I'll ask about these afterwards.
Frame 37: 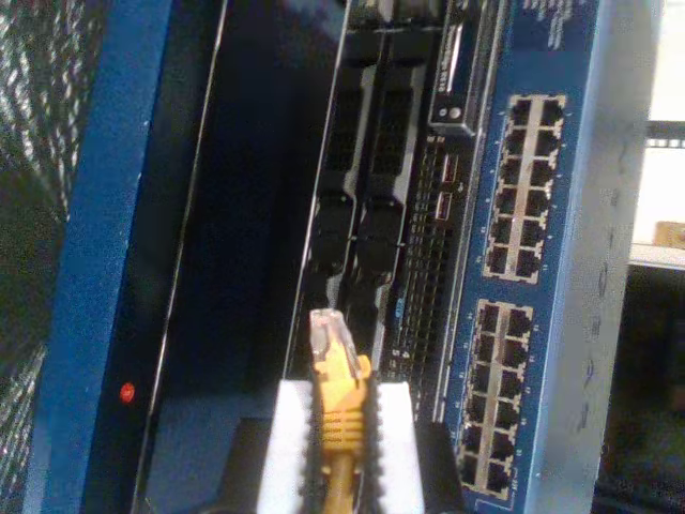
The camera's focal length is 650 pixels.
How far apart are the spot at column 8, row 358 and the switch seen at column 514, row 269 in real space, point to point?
~23.9 centimetres
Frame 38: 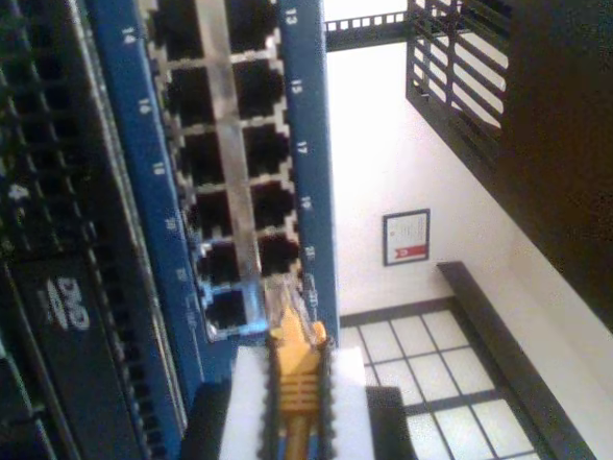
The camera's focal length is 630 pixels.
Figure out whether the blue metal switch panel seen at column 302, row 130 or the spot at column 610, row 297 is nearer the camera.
The nearer one is the blue metal switch panel seen at column 302, row 130.
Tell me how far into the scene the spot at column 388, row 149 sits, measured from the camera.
About 381.8 centimetres.
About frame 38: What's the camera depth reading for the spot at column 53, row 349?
The camera is 14.1 centimetres from the spot at column 53, row 349.
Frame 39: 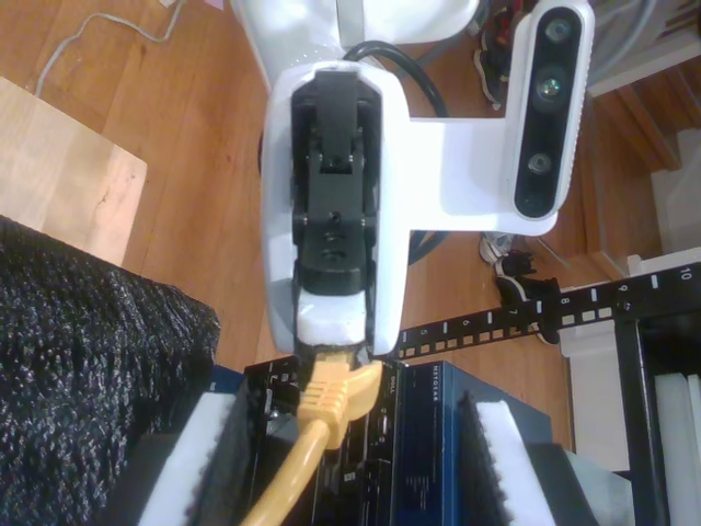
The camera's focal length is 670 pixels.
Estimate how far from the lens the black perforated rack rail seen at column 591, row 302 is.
Around 49.4 centimetres.
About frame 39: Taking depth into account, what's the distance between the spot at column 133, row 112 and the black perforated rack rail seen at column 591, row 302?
They're about 149.3 centimetres apart.
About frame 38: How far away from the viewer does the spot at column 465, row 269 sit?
464.5 centimetres, roughly.
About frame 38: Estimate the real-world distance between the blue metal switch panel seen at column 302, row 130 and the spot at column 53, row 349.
~7.3 centimetres
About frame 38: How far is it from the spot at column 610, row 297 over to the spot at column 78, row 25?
Around 26.8 centimetres, point to point.
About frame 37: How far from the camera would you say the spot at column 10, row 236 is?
Somewhere near 29.3 centimetres.
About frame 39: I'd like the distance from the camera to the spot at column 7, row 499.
That's 48.6 centimetres.
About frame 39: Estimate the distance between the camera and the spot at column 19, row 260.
I'd say 52.5 centimetres.
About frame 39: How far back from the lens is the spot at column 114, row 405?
55.9 centimetres, roughly.
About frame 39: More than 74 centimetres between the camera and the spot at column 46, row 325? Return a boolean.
False
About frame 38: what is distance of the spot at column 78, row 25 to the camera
11.1 centimetres, roughly.
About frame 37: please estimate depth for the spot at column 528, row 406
Estimated at 30.0 centimetres.
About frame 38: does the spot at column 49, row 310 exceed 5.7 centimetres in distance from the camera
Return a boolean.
True
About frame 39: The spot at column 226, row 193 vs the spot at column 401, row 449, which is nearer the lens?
Should be the spot at column 401, row 449.
